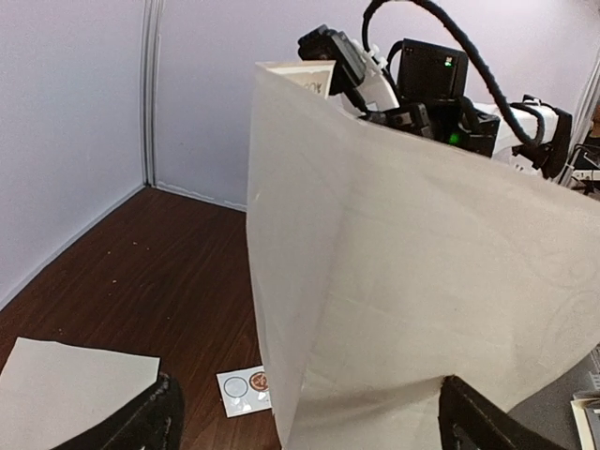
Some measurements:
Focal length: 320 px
<question>in the picture how much farther away the point at [69, 64] is than the point at [234, 414]
a. 6.7 centimeters
b. 17.9 centimeters
c. 11.0 centimeters
d. 4.1 centimeters</question>
<answer>a</answer>
<question>So how far is the point at [234, 414] from the point at [125, 227]?
a. 84.4 centimeters
b. 26.7 centimeters
c. 47.4 centimeters
d. 15.0 centimeters</question>
<answer>c</answer>
<question>Does the point at [493, 250] appear closer to the camera than the point at [141, 316] in this picture?
a. Yes
b. No</question>
<answer>a</answer>
<question>What's farther from the viewpoint: the point at [224, 387] or the point at [222, 226]?
a. the point at [222, 226]
b. the point at [224, 387]</question>
<answer>a</answer>
<question>Along the viewing direction, how far away is the point at [125, 227]?
a. 112.2 centimeters
b. 61.5 centimeters</question>
<answer>b</answer>
